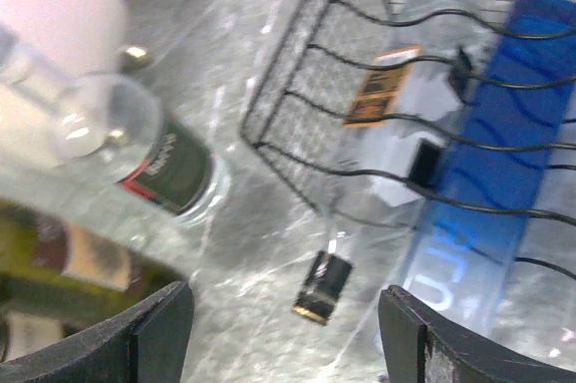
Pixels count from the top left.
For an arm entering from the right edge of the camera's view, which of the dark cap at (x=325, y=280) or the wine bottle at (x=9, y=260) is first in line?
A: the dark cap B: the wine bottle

A

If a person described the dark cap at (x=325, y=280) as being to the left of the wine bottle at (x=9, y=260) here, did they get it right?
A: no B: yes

A

